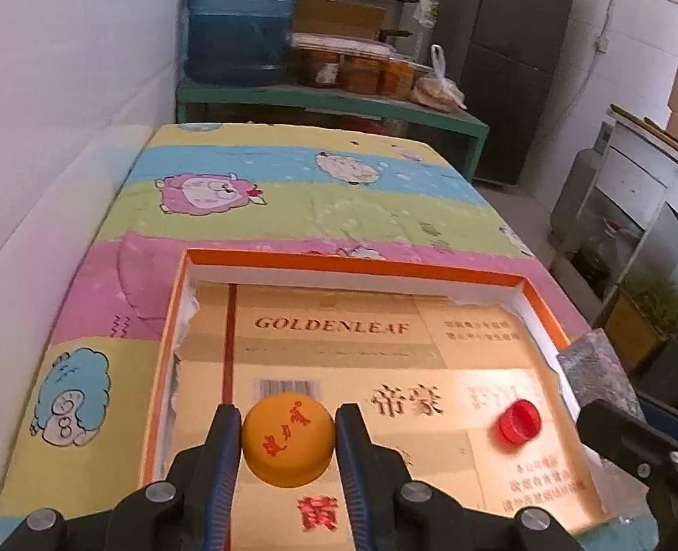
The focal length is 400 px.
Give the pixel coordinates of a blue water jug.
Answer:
[243, 8]

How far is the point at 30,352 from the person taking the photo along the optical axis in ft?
0.674

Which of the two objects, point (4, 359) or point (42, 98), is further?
point (42, 98)

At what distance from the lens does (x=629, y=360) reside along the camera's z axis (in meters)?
1.088

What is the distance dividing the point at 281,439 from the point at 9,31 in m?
0.268

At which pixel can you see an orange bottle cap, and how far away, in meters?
(287, 438), 0.108 meters

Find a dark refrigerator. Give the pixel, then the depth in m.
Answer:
[509,52], 1.696 m

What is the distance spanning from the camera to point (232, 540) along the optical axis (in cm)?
15.7

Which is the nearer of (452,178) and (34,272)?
(34,272)

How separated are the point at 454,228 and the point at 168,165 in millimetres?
365

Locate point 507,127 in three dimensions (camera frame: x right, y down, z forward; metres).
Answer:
(0.950, -0.827, 1.985)

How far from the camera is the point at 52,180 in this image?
0.243 m

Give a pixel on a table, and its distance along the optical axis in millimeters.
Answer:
[268, 189], 450 millimeters

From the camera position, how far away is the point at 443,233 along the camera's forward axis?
0.450m

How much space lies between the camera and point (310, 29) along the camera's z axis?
0.911m

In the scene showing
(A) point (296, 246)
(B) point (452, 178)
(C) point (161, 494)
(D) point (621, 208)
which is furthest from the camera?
(D) point (621, 208)

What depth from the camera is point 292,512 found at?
17.6 centimetres

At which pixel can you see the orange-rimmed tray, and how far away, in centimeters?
(352, 269), 31.5 centimeters

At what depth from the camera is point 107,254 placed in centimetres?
30.8

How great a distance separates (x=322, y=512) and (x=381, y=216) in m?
0.332

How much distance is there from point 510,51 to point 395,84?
121.5 cm

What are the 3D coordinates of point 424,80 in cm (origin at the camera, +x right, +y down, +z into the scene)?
(24.5, -53.7, 99.4)
